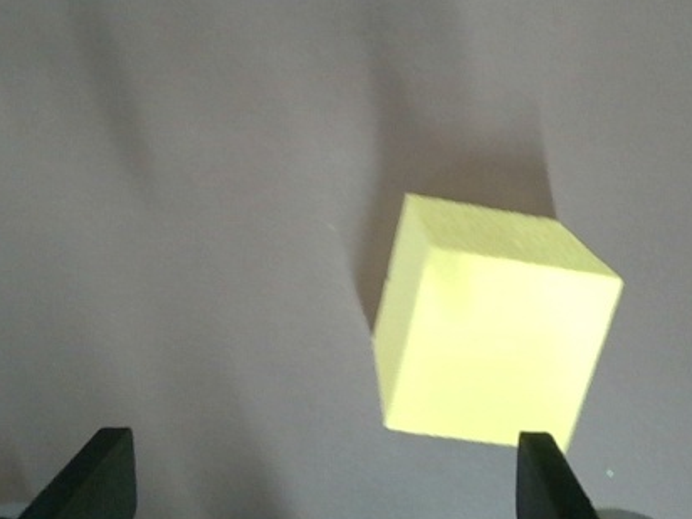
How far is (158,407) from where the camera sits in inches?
10.80

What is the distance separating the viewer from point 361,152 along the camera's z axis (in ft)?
0.78

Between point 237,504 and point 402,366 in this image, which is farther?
point 237,504

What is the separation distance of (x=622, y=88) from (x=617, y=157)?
2.6 cm

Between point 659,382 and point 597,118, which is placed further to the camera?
point 659,382

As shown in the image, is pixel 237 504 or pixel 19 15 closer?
pixel 19 15

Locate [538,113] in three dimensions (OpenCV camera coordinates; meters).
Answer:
(0.071, -0.054, 0.234)

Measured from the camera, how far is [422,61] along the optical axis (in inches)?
8.94

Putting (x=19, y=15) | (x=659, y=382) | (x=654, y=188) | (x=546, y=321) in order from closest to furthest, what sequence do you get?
1. (x=546, y=321)
2. (x=19, y=15)
3. (x=654, y=188)
4. (x=659, y=382)

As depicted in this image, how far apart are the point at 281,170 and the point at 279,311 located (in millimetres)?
57

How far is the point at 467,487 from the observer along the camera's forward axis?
0.956ft

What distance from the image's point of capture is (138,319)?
26.0cm

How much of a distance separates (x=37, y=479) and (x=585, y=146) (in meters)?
0.26

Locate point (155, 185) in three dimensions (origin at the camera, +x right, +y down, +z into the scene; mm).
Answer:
(-70, -27, 241)

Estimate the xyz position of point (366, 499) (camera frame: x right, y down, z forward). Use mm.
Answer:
(10, 105, 292)

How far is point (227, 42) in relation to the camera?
223 millimetres

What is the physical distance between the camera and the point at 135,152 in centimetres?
23.6

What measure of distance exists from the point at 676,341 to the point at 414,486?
0.419 feet

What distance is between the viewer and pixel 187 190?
0.24 metres

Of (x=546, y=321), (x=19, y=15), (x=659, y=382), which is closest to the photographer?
(x=546, y=321)

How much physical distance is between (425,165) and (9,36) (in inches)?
5.99

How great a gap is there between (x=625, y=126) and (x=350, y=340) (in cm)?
13.4

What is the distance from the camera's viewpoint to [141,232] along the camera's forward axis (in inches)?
9.73
